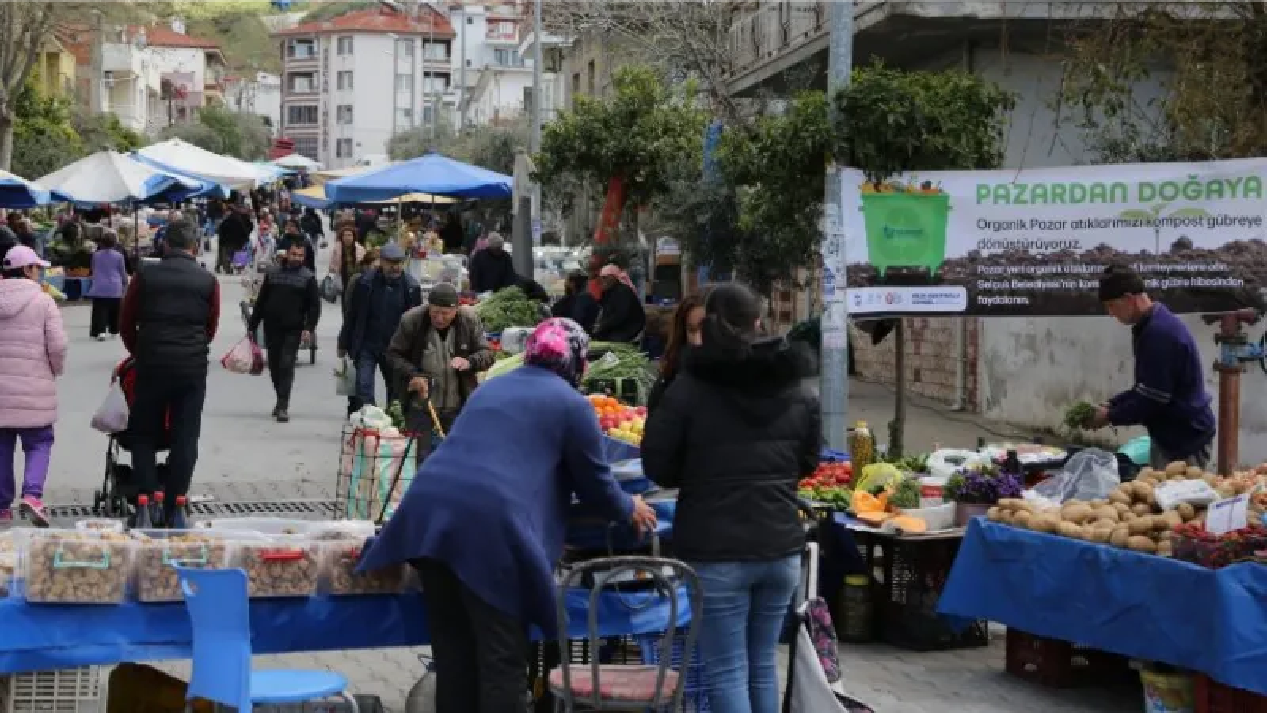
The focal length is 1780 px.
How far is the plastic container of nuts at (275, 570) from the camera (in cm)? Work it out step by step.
Endpoints: (232, 561), (317, 561)
Real span ≈ 31.2 cm
Apparent span = 317 - 232 = 85 px
Depth = focal length · real span / apparent span = 1780 · 31.2 / 85 = 653.4 cm
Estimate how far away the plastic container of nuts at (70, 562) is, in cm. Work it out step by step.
Endpoints: (22, 565), (132, 568)
Real span ≈ 39.0 cm
Apparent span = √((132 - 22)² + (568 - 565)²) = 110 px
Depth = focal length · real span / apparent span = 1780 · 39.0 / 110 = 631.1 cm
